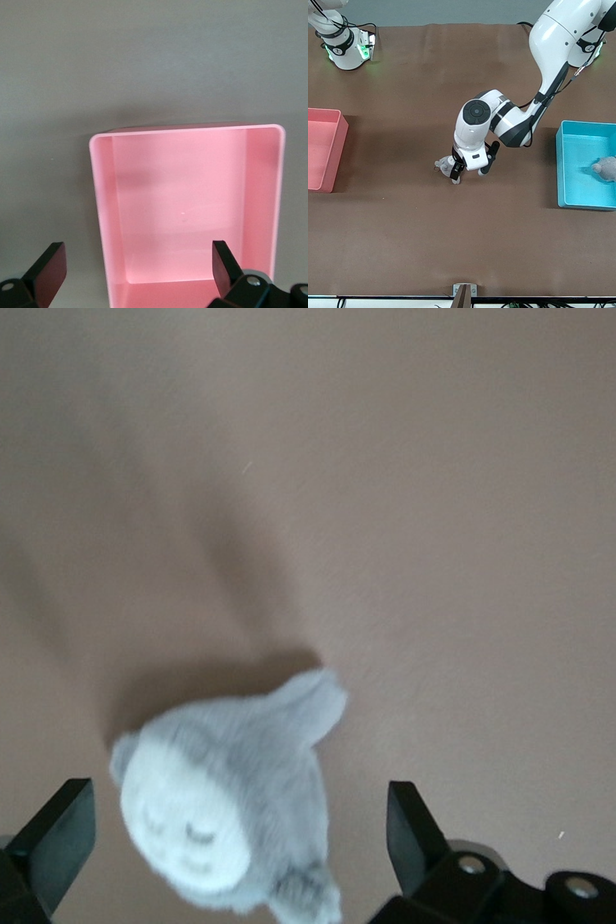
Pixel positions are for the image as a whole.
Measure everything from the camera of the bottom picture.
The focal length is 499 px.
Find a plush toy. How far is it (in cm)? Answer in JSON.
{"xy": [227, 815], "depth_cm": 17.9}
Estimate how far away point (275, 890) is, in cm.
18.0
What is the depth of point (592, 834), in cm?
28.9
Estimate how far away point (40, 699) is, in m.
0.226
